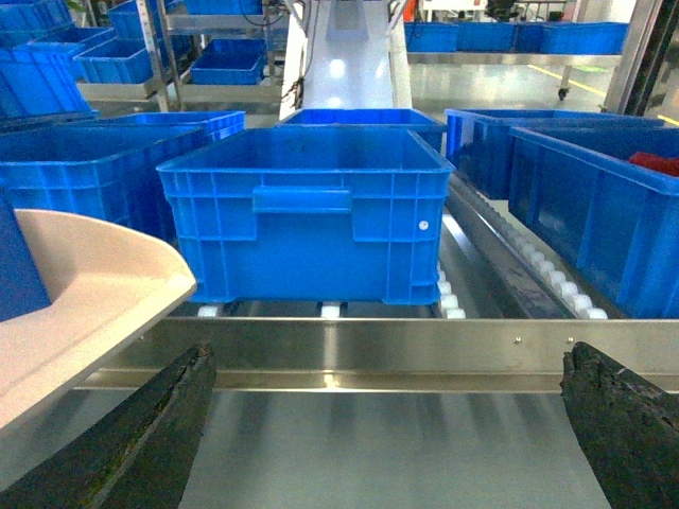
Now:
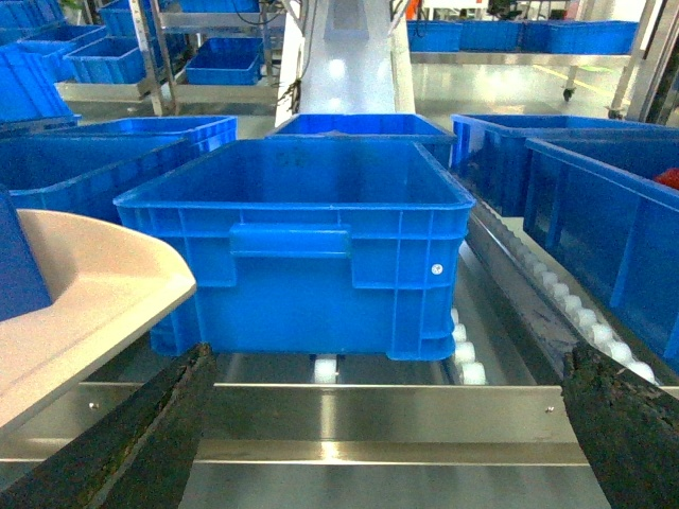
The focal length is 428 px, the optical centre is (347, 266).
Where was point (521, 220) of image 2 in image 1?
[506, 202]
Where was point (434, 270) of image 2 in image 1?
[421, 226]
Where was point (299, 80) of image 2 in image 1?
[302, 78]
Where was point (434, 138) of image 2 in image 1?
[427, 127]
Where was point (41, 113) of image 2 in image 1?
[64, 108]
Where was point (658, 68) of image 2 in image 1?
[633, 66]
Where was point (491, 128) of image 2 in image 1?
[480, 119]
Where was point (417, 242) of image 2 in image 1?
[406, 201]
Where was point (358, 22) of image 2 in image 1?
[358, 23]
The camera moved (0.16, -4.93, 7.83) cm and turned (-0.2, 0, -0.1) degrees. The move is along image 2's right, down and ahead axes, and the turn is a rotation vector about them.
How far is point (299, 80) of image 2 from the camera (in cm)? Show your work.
In image 1: (302, 78)
Lens distortion: small
With the camera's turn undone = (302, 78) rotated by (0.2, 0, 0.1) degrees = (302, 76)
Parallax in y = 76 - 80 = -4 px, too small to triangulate
Estimated depth ≈ 144.2 cm
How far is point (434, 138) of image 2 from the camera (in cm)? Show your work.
In image 1: (427, 127)
Lens distortion: small
With the camera's turn undone = (427, 127) rotated by (0.2, 0, 0.1) degrees = (427, 125)
Parallax in y = 125 - 138 = -13 px
Pixels from centre = 125 - 266 = -141 px
Depth = (focal length × move down - pixels from centre × move ahead) / parallax = (428 × (-4.93) - (-141) × 7.83) / (-13) = (-2110.04 - (-1104.03)) / (-13) = -1006.01 / (-13) = 77.4 cm
